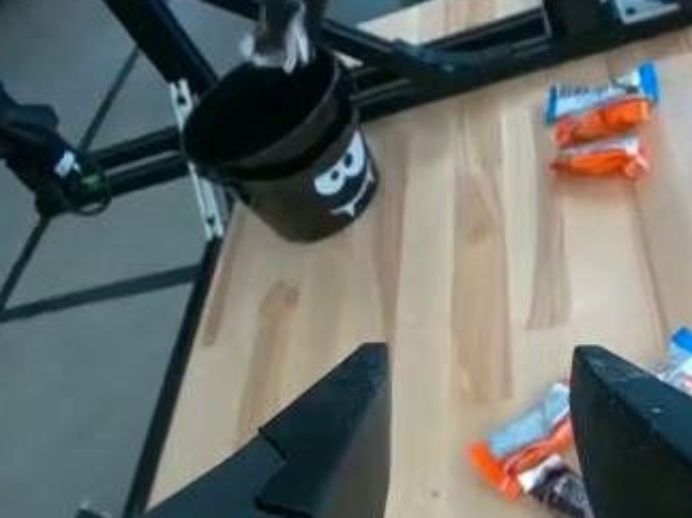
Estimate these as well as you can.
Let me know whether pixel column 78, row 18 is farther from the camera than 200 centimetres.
Yep
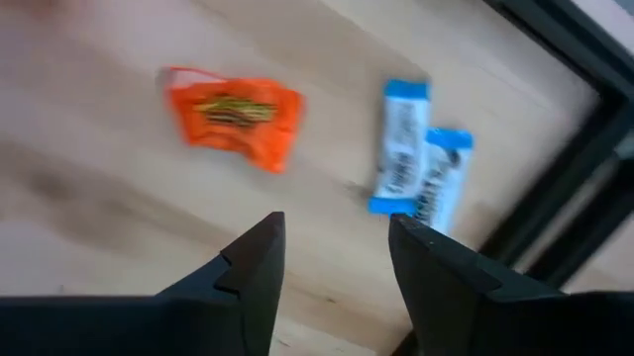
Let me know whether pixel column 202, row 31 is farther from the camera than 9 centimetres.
Yep
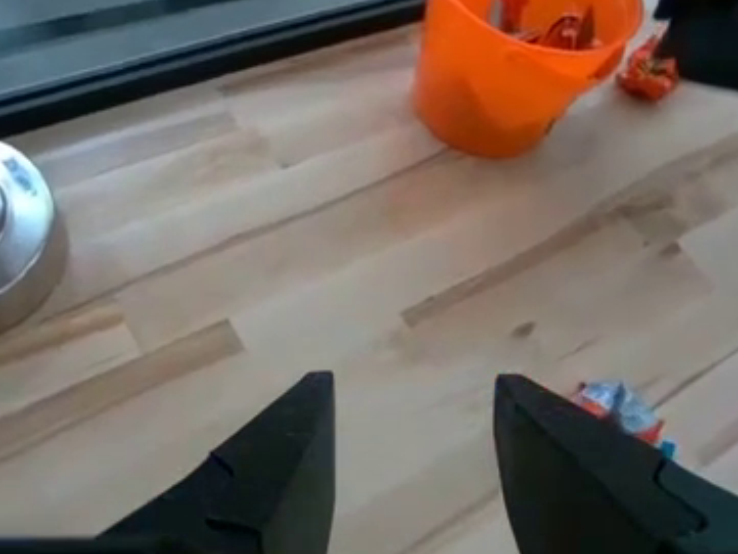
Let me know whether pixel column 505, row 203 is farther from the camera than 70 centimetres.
Nope
